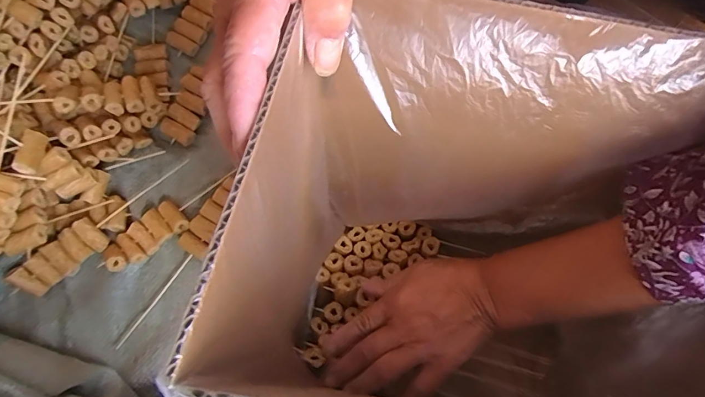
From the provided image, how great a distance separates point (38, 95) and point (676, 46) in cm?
56.1

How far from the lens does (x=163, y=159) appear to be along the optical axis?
518 millimetres

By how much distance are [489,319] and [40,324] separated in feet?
1.55

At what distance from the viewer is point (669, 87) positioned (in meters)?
0.21

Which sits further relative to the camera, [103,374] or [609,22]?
[103,374]

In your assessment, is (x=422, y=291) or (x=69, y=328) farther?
(x=69, y=328)

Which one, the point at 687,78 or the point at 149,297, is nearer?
the point at 687,78

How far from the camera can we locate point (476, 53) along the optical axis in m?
0.21

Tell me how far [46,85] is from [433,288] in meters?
0.46

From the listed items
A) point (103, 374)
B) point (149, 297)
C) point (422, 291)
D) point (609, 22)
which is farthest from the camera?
point (149, 297)

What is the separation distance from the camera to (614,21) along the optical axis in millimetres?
205

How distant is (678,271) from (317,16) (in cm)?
24.9

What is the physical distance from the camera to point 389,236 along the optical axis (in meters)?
0.45

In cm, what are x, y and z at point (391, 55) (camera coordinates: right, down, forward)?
(2.0, -7.2, 21.7)

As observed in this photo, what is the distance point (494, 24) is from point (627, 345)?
261 mm

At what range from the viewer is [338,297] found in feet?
1.37

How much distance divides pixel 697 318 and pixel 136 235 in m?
0.51

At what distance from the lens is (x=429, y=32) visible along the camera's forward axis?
21.1cm

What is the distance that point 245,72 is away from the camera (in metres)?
0.17

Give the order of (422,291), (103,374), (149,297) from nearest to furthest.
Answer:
(422,291)
(103,374)
(149,297)

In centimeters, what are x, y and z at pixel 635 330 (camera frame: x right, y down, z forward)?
(21.0, 9.8, 31.2)

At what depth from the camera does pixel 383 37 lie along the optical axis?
0.21m

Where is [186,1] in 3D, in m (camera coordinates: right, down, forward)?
(-0.216, -0.257, 0.563)
